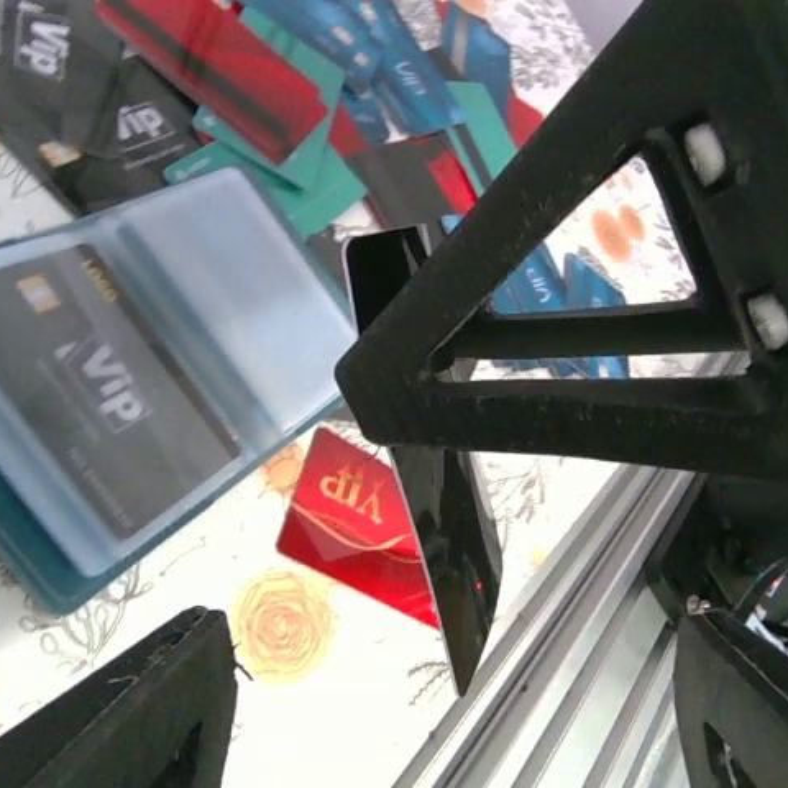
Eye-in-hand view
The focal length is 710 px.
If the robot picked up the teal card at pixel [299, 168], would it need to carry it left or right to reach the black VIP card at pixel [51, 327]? Left
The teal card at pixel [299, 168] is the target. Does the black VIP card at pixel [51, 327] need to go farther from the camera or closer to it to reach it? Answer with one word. Farther
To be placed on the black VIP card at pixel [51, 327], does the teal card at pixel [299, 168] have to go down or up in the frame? Down
